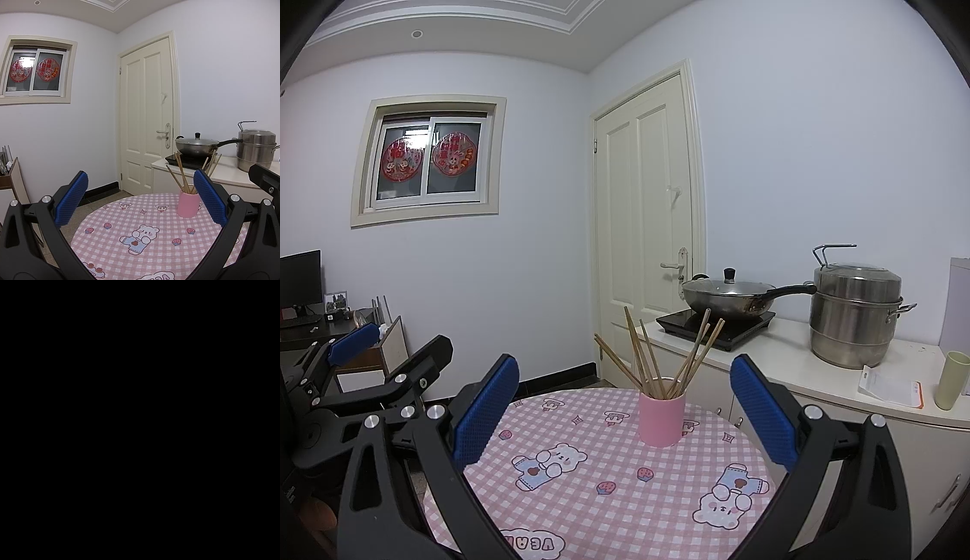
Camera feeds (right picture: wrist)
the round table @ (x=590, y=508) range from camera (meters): 0.3
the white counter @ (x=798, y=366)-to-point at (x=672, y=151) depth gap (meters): 0.7
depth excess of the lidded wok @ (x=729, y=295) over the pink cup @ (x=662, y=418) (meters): 0.3
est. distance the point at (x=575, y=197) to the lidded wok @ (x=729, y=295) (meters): 1.4
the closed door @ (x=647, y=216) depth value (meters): 1.5
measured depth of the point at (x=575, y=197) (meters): 1.8
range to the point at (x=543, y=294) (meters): 1.8
